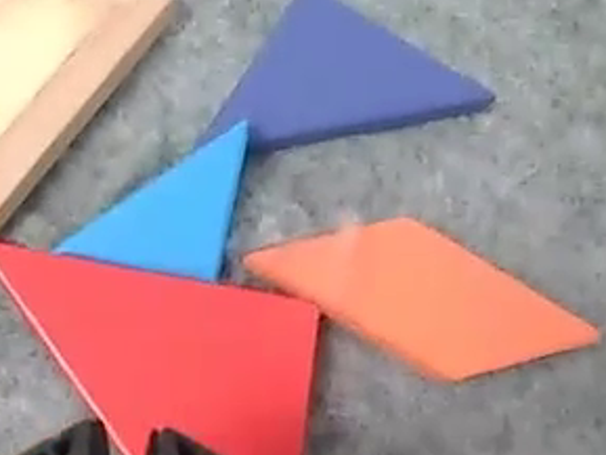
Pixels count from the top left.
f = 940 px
**Give me the depth of the dark blue triangle at pixel <351, 82>. Measure in cm. Number only.**
20.9

**Roughly how far is the spot at pixel <168, 45> from the orange parallelogram at pixel <420, 296> in the actual scene? Measure in cm. Number only.**
7.8

**distance camera the large red triangle at pixel <175, 355>
Measure in cm. Number only.**
17.9

**Estimate the camera's range to the small light blue triangle at pixel <162, 219>. Measure in cm. Number only.**
18.7

**Find the depth of the orange parallelogram at pixel <420, 296>. Measure in cm. Number only.**
19.3

**What depth would a depth sensor at the camera report for the spot at pixel <344, 447>? Measure in cm. Number only.**
18.9

**how far away is the spot at pixel <493, 59> from the camera in this shot
Measure in cm. Number only.**
22.7

